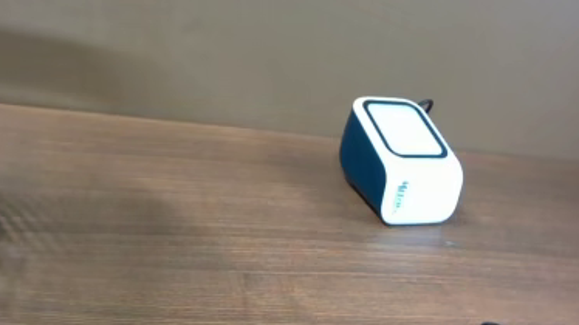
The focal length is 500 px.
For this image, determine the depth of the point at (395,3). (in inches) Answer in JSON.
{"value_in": 24}

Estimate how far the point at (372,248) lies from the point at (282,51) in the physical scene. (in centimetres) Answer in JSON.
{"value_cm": 27}

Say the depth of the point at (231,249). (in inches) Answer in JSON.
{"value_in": 16}

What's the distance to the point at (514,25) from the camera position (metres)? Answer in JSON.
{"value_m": 0.65}

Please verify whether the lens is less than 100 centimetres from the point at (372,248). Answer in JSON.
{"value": true}

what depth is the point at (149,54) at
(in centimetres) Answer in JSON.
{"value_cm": 58}

